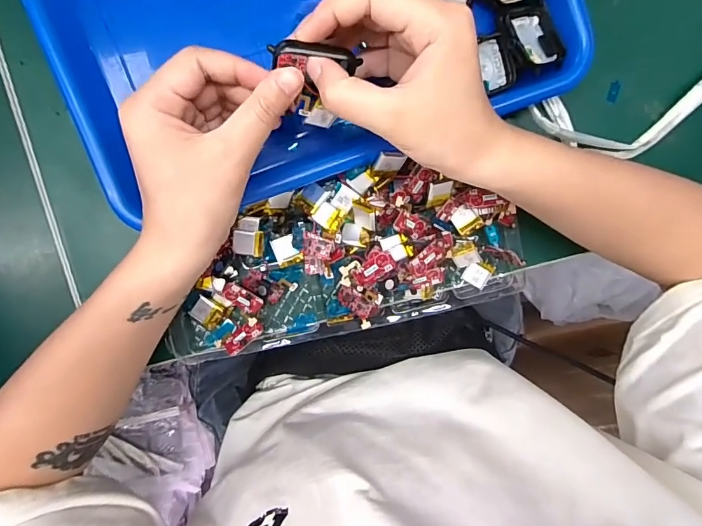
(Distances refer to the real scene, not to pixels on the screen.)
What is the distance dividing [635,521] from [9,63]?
1.514ft

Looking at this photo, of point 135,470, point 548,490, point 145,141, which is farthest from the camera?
point 135,470

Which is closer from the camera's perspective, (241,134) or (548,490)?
(241,134)

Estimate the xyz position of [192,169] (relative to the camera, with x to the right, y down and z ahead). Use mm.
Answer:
(-78, -46, 213)

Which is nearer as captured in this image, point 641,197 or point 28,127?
point 641,197

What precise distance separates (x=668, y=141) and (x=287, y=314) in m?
0.325

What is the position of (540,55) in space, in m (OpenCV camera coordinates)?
(0.128, -0.140, 0.295)

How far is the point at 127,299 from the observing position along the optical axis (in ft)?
0.795

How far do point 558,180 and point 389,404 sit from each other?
21.0 centimetres

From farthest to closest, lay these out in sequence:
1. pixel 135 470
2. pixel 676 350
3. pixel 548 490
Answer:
pixel 135 470
pixel 676 350
pixel 548 490

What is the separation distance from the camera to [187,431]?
0.863 metres

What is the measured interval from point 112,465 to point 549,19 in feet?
3.112

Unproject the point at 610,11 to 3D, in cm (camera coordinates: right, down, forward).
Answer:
(19.5, -18.9, 32.7)

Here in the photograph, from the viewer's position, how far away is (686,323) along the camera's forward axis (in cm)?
27.3

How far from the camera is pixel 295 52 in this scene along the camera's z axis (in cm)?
21.7

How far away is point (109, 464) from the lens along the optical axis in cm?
81.5

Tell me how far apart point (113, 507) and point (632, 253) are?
377 millimetres

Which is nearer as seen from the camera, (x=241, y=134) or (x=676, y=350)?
(x=241, y=134)

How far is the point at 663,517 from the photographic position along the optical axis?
8.06 inches

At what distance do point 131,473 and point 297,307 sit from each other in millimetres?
709

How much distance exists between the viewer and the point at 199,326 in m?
0.320

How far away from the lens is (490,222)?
31.5 centimetres

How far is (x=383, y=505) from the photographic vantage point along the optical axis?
0.831 feet
